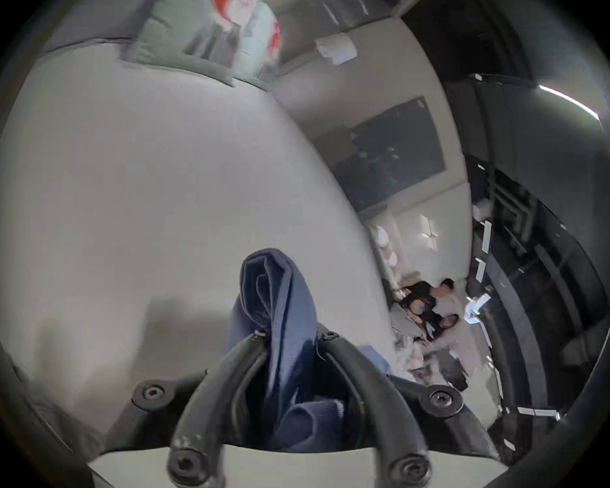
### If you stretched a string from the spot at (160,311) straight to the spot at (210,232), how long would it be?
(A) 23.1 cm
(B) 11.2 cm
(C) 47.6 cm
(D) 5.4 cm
B

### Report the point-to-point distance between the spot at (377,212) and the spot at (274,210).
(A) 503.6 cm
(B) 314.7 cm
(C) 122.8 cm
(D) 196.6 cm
B

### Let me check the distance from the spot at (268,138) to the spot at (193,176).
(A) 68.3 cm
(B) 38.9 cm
B

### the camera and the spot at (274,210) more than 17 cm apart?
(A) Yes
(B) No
A

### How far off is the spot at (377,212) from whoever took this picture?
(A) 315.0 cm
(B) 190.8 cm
A

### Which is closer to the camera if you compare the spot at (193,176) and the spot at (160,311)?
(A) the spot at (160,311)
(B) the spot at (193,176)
A

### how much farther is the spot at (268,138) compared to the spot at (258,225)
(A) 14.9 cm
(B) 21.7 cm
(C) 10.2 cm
B

